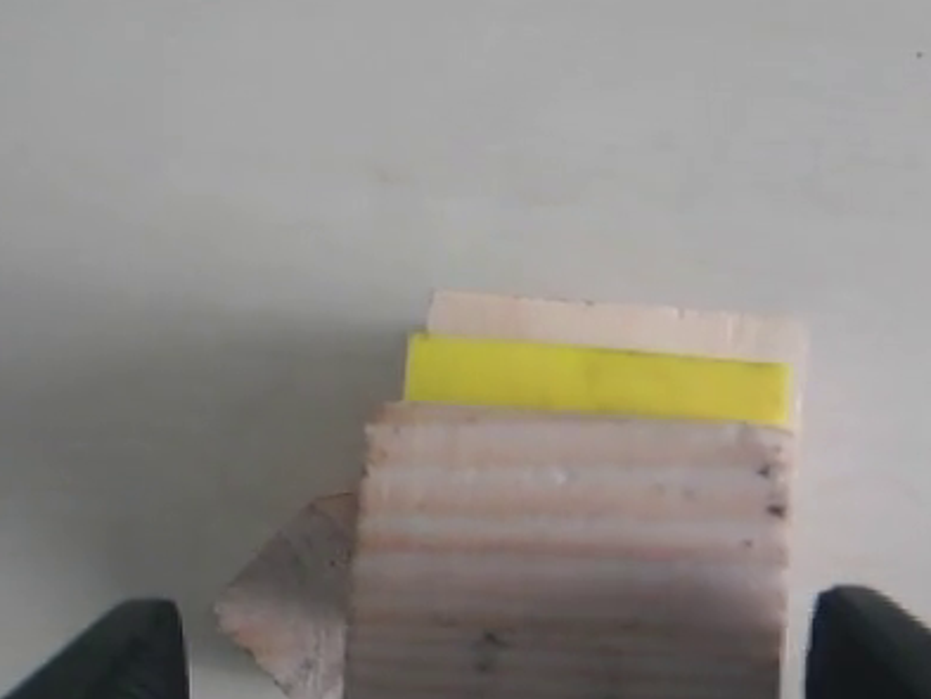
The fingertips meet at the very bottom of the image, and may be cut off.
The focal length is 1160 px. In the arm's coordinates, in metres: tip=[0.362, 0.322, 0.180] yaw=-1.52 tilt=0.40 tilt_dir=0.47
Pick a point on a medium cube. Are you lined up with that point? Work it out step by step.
Medium cube: pixel (560, 626)
Spot straight below the gripper: (514, 648)
Error right in the picture ≈ 0.005 m
Error up in the picture ≈ 0.003 m
Picture right, in the arm's axes = (cos(yaw), sin(yaw)) = (cos(-1.52), sin(-1.52)) = (0.051, -0.999)
Picture up, in the arm's axes = (-sin(yaw), cos(yaw)) = (0.999, 0.051)
Move = error right × picture right + error up × picture up = 0.005 × (0.051, -0.999) + 0.003 × (0.999, 0.051) = (0.003, -0.005) m
Target = tip + move = (0.362, 0.322) + (0.003, -0.005) = (0.365, 0.317) m
Length of the move = √(0.003² + (-0.005)²) = 0.006 m
Lined up (within 0.02 m)? 0.006 < 0.02, so yes
